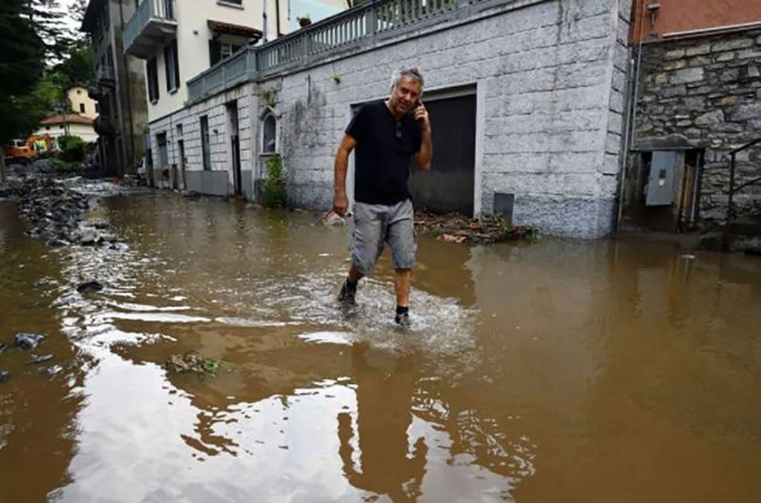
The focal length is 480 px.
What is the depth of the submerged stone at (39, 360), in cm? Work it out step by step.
Edges: (27, 362), (53, 357)
Actual size ≈ 14.8 cm
Size in pixels = √((53 − 27)² + (362 − 357)²) = 26 px
Depth = focal length × actual size / size in pixels = 480 × 14.8 / 26 = 273.2 cm
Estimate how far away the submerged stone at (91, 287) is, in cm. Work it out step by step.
Edges: (75, 289), (102, 284)
Actual size ≈ 24.3 cm
Size in pixels = √((102 − 75)² + (289 − 284)²) = 27 px
Depth = focal length × actual size / size in pixels = 480 × 24.3 / 27 = 432.0 cm
